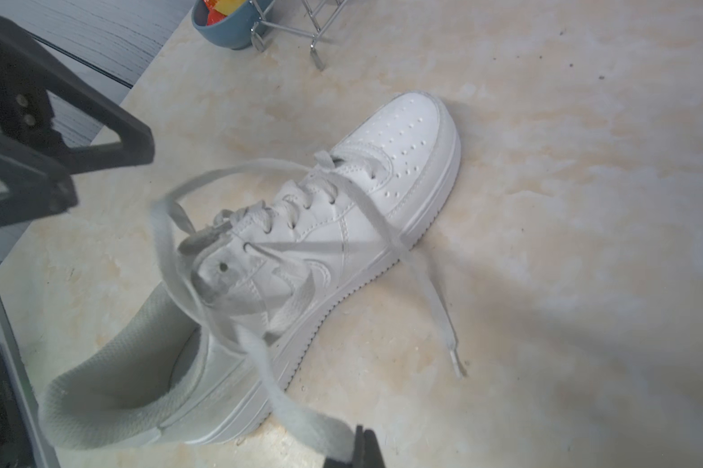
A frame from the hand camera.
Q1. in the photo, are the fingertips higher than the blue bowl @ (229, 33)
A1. no

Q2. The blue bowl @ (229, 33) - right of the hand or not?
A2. no

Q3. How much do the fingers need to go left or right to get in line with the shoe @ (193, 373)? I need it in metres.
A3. left by 0.08 metres

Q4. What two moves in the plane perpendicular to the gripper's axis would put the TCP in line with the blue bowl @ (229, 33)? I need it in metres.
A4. left by 0.15 metres, up by 0.16 metres

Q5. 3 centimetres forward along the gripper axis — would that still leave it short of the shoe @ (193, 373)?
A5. yes

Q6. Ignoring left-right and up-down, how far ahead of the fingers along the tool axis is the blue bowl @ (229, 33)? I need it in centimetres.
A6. ~38 centimetres

